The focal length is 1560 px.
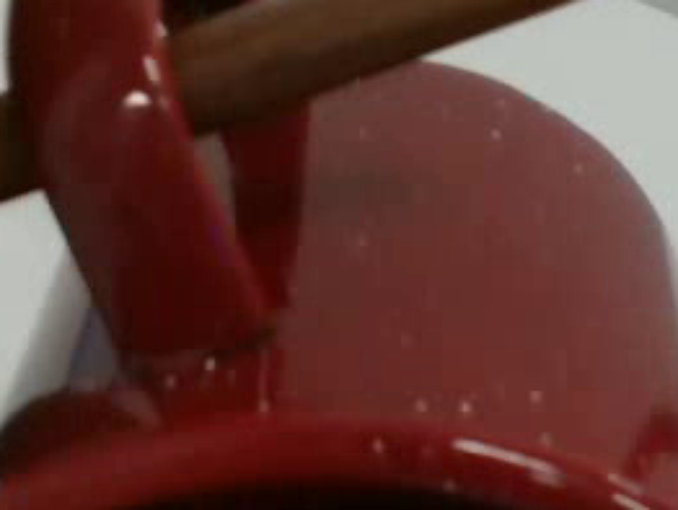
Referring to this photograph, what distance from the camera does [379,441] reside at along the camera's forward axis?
4.61 inches

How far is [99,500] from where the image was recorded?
120 mm

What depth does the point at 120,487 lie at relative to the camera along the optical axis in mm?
119

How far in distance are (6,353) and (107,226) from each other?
8.11 inches

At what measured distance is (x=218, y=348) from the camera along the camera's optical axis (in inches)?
5.12

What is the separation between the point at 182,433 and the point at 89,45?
3.3cm

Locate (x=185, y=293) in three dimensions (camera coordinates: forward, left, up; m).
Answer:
(0.129, 0.013, -0.003)

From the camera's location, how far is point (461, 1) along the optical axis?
0.133m

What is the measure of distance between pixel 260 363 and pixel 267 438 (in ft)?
0.036

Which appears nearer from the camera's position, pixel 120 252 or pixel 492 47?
pixel 120 252

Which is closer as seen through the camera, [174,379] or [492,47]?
[174,379]

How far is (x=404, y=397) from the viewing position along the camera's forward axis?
0.122m

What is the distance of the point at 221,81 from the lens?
0.453 feet

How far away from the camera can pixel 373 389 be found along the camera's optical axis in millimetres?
123

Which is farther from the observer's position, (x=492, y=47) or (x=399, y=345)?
(x=492, y=47)

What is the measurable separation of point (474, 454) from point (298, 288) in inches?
1.12

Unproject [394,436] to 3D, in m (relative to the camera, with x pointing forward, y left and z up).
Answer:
(0.117, -0.004, -0.014)

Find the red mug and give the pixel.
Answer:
(443, 273)
